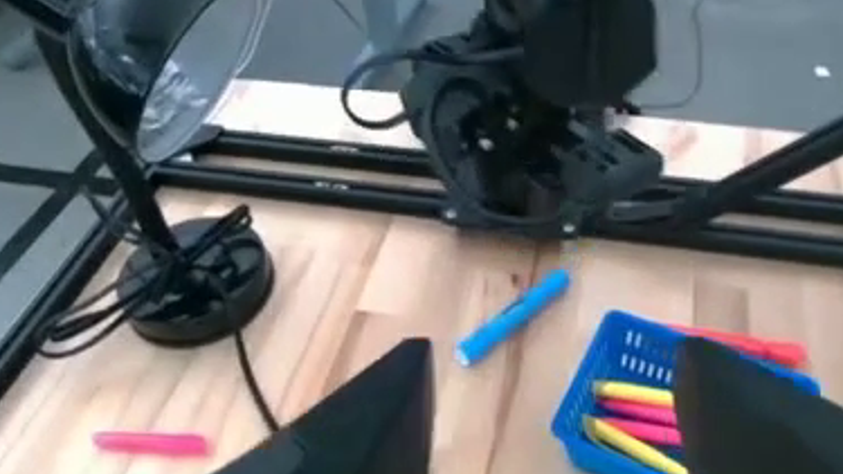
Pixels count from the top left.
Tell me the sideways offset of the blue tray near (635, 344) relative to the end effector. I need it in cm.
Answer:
Roughly 9.2 cm to the right for the blue tray near (635, 344).
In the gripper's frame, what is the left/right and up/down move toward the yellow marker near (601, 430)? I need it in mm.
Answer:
In the tool frame, pointing the fingers straight at the yellow marker near (601, 430) calls for a shift of 63 mm to the right and 236 mm down.
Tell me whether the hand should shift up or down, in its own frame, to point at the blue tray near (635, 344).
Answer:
In gripper coordinates, pointing straight at the blue tray near (635, 344) requires the gripper to move down.
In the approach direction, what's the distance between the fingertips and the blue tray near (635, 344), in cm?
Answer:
38.4 cm more.
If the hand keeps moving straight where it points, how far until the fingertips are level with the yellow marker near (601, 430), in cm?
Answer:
About 33.7 cm along the axis.
